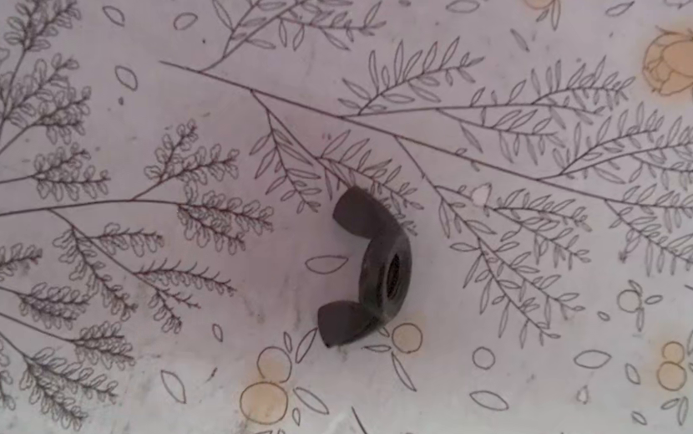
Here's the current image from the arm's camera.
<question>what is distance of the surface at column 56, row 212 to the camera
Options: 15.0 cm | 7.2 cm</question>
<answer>15.0 cm</answer>
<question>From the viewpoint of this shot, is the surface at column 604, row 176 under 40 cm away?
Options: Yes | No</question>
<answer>Yes</answer>
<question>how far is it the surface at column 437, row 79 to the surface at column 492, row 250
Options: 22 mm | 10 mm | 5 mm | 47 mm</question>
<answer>47 mm</answer>
